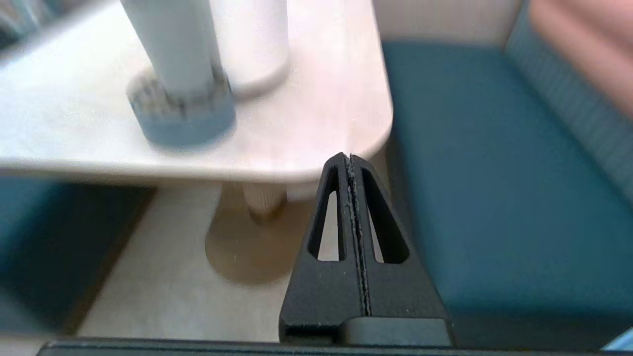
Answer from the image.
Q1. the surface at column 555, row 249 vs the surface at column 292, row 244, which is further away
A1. The surface at column 292, row 244.

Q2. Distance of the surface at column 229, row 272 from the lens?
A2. 1075 mm.

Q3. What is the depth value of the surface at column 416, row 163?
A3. 828 mm.

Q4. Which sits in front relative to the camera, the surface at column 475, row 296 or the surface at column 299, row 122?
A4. The surface at column 299, row 122.

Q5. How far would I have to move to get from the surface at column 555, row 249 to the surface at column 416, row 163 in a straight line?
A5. 349 mm.

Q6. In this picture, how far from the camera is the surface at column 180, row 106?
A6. 366 mm.

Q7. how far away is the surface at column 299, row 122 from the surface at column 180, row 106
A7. 147 mm.

